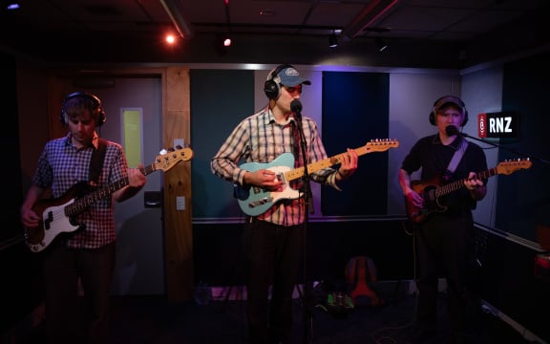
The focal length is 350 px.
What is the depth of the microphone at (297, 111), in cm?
210.9
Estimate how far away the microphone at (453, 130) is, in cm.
306.7
